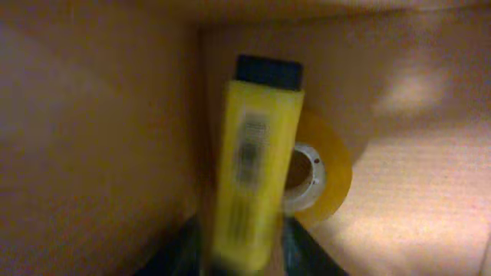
Operator: dist the yellow highlighter at column 265, row 93 to the black cap at column 273, row 73 in centimeters?
Robot: 0.7 centimetres
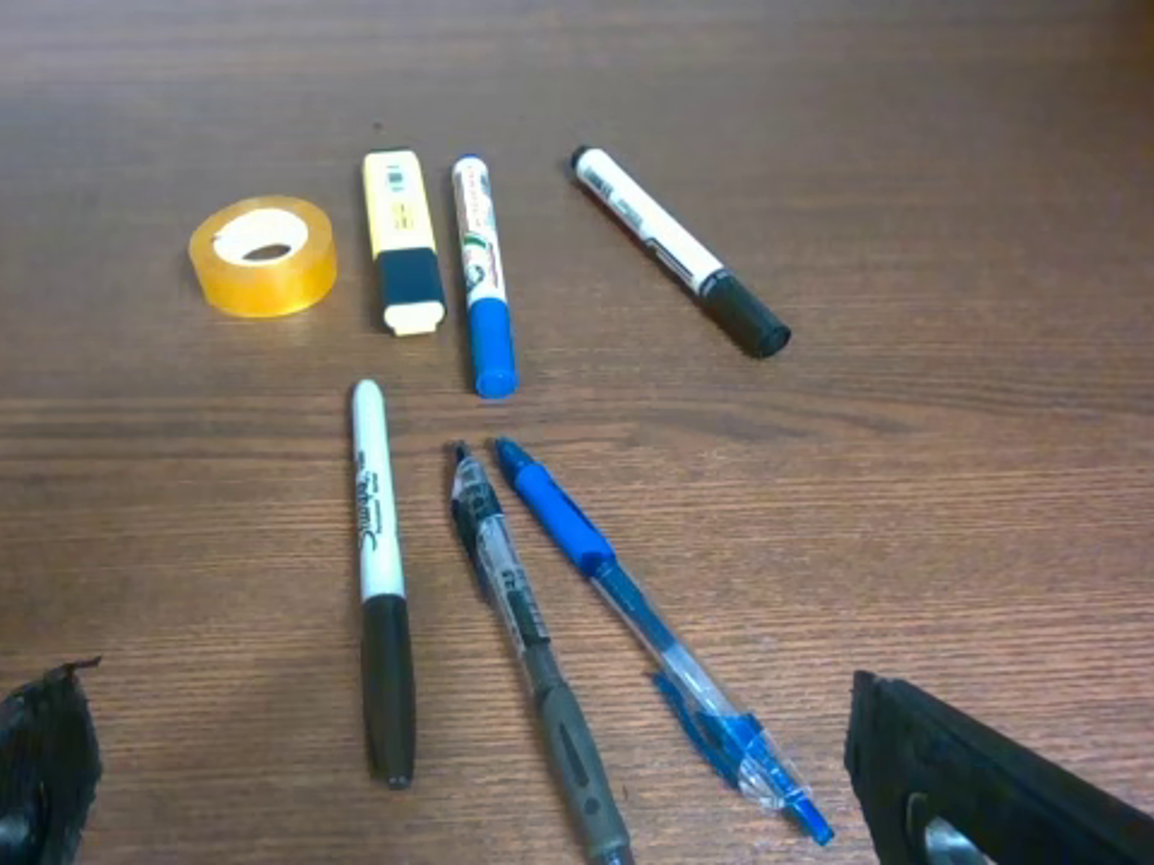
Operator: dist the blue pen at column 722, row 729 to the yellow highlighter at column 393, row 169 in centimeters?
Robot: 26.0 centimetres
